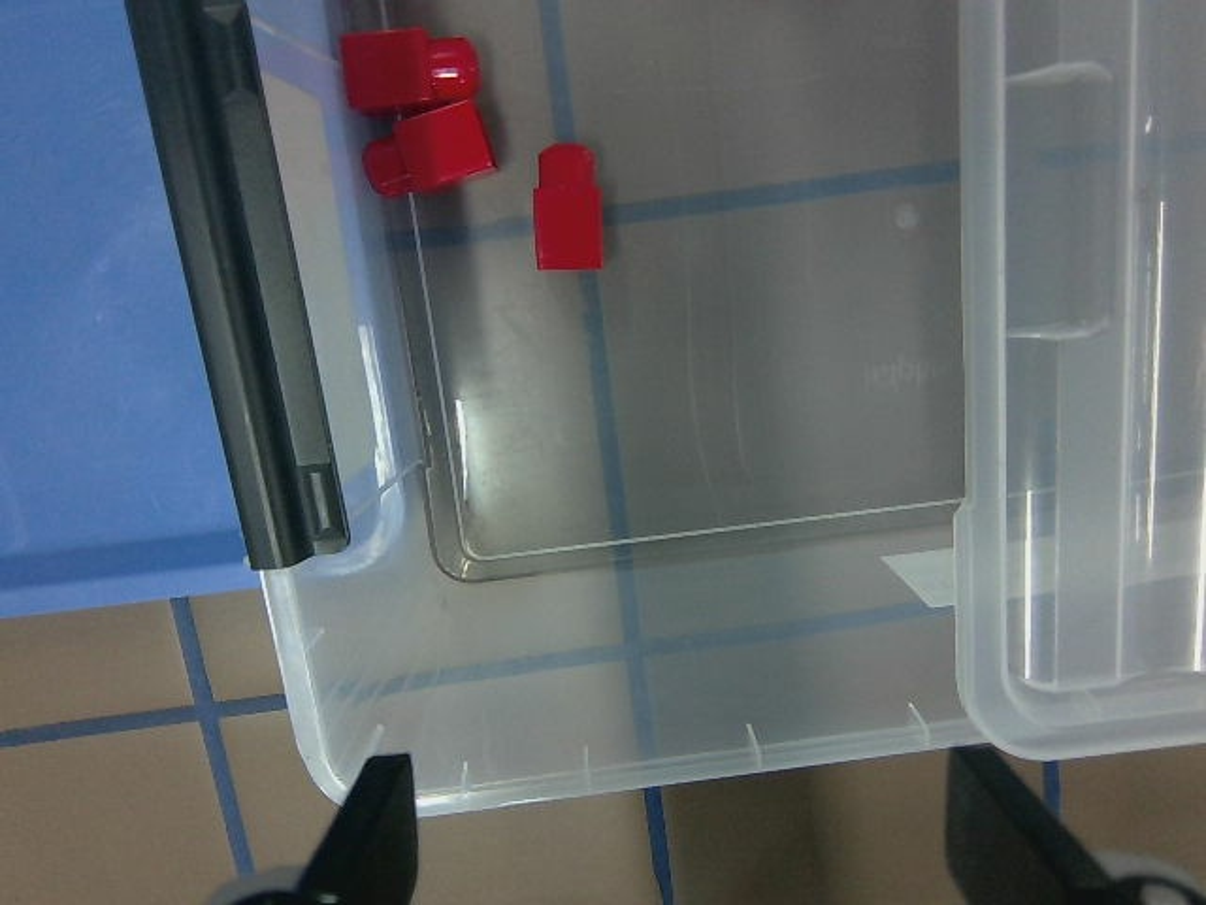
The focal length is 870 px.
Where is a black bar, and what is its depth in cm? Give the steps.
Position in the image: (236, 283)
Endpoints: (187, 288), (296, 264)
Size in the image = √((296 − 187)² + (288 − 264)²) = 112 px
True size ≈ 3.2 cm
Depth = focal length × true size ÷ size in the image = 870 × 3.2 ÷ 112 = 24.9 cm
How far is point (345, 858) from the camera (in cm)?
11.3
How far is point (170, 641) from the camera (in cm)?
46.9
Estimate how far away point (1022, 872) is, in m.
0.118
